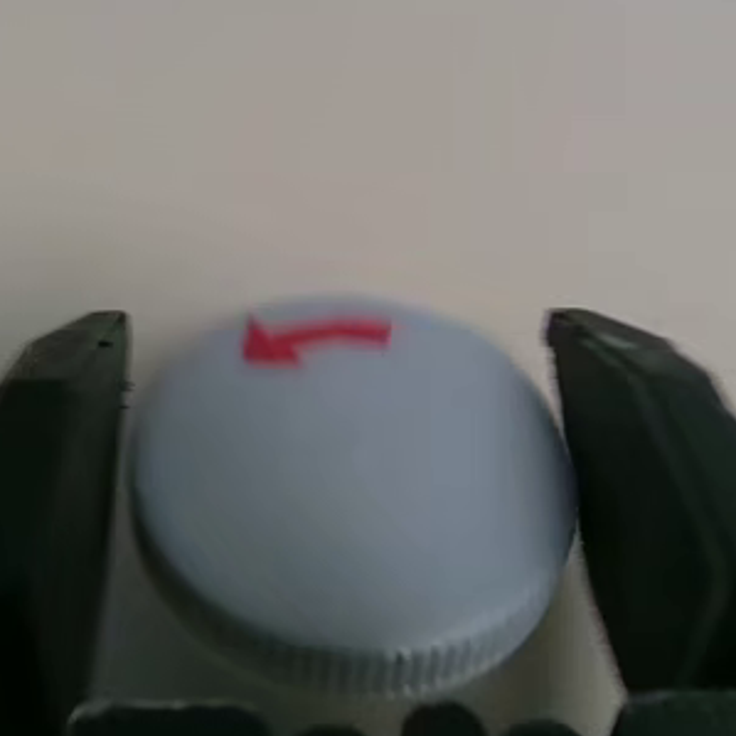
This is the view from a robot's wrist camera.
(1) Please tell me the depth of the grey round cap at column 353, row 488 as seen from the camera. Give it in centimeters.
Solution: about 10.3 centimeters
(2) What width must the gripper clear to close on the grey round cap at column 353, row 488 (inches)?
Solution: about 1.9 inches
